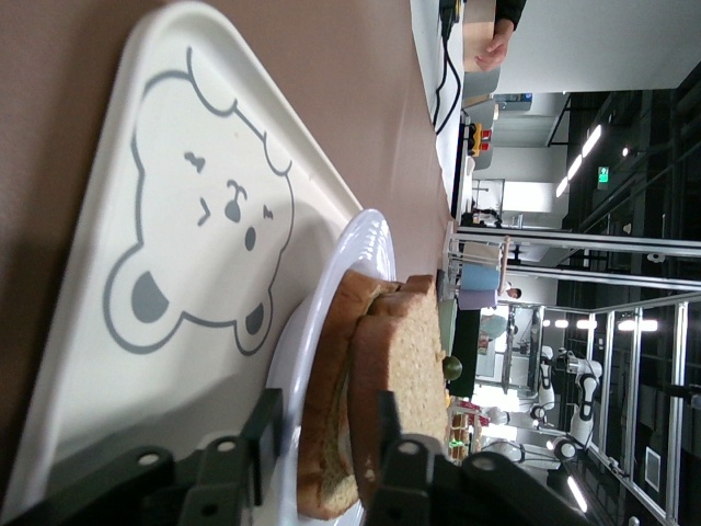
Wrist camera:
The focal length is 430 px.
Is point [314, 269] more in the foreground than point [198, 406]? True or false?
false
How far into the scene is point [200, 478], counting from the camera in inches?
about 4.2 inches
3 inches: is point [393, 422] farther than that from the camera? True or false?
true
